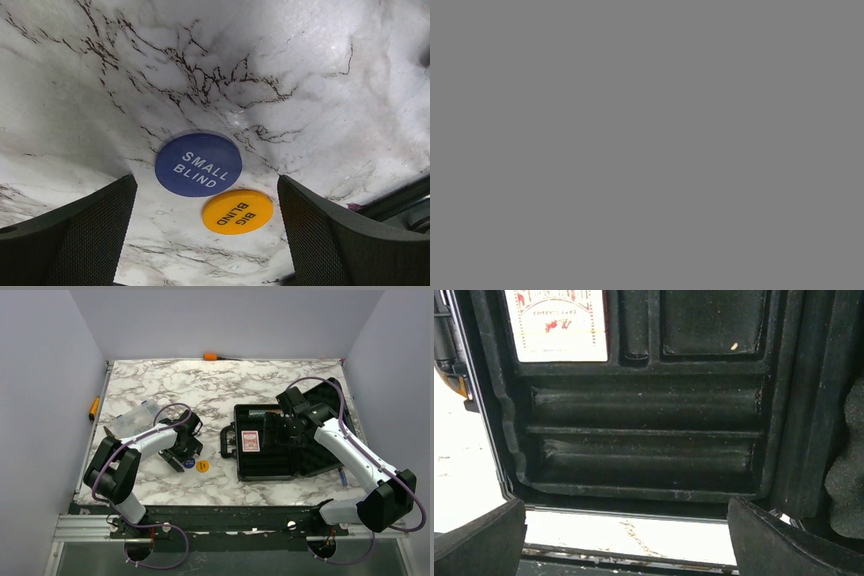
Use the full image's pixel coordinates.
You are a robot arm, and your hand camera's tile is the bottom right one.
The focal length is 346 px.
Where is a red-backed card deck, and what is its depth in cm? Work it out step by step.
Location: (558, 304)
Edges: (508, 306), (602, 300)
Span in pixels = √((602 − 508)² + (306 − 300)²) = 94 px
True span ≈ 6.4 cm
Distance = focal length × true span / span in pixels = 346 × 6.4 / 94 = 23.6 cm
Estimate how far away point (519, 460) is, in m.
0.27
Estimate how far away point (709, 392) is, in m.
0.25
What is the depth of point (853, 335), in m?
0.17
